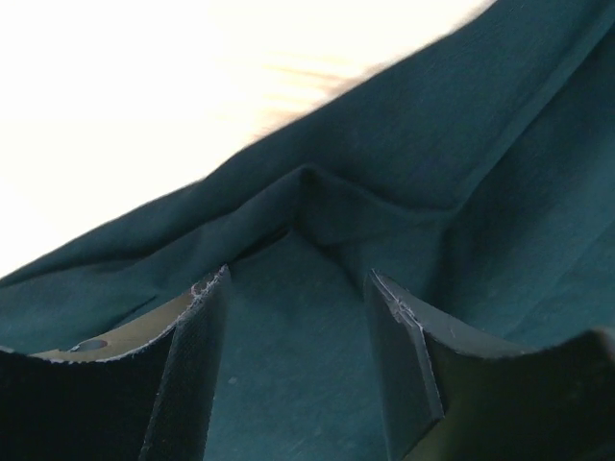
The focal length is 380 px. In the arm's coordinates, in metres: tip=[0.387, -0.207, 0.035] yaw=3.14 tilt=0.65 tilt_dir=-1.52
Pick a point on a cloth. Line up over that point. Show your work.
Cloth: at (317, 206)
Spot straight below the gripper: (301, 270)
Offset right in the image ≈ 0.007 m
Offset up in the image ≈ 0.028 m
Image right, in the arm's axes = (cos(yaw), sin(yaw)) = (cos(3.14), sin(3.14)) = (-1.000, 0.002)
Image up, in the arm's axes = (-sin(yaw), cos(yaw)) = (-0.002, -1.000)
Move = offset right × image right + offset up × image up = 0.007 × (-1.000, 0.002) + 0.028 × (-0.002, -1.000) = (-0.007, -0.028) m
Target = tip + move = (0.387, -0.207) + (-0.007, -0.028) = (0.380, -0.235) m
Distance to move = √((-0.007)² + (-0.028)²) = 0.029 m
Lined up to begin with (within 0.02 m)? 0.029 ≥ 0.02, so no
